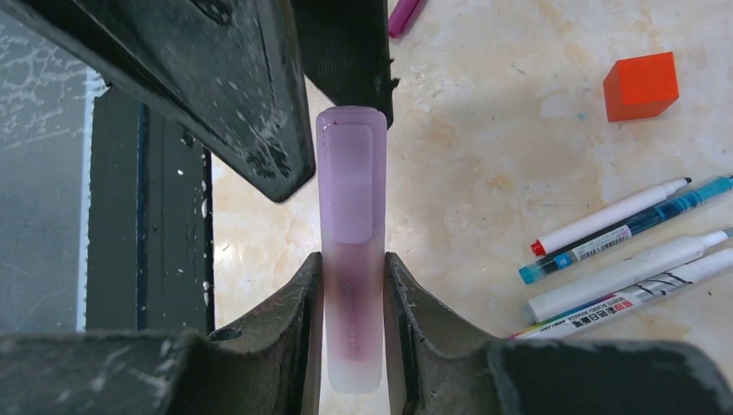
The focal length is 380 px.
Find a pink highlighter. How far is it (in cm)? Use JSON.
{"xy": [349, 125], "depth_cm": 11.7}
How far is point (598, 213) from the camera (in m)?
0.202
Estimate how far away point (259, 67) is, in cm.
7.0
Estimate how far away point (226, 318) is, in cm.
27.0
